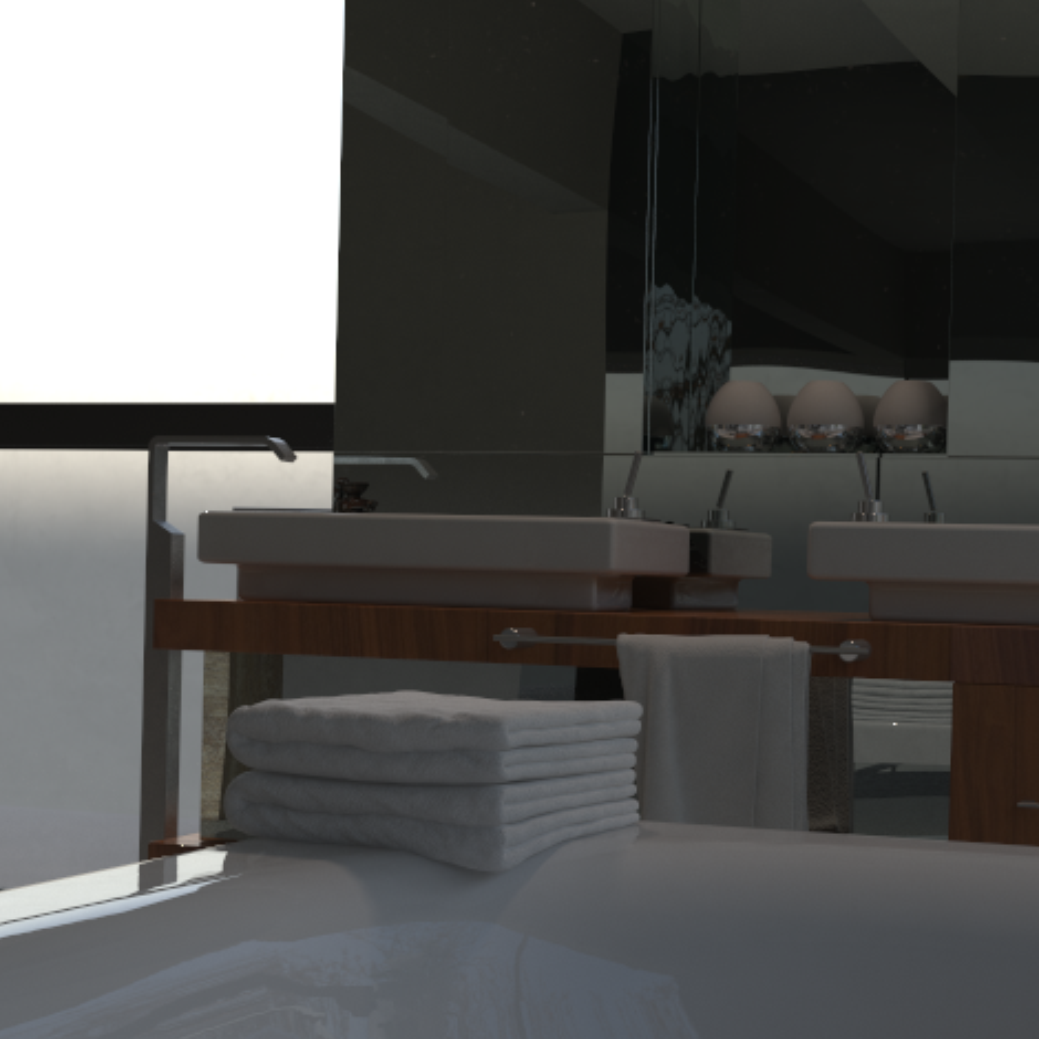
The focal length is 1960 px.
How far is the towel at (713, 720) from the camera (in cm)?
285.3
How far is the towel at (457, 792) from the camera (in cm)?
195.3
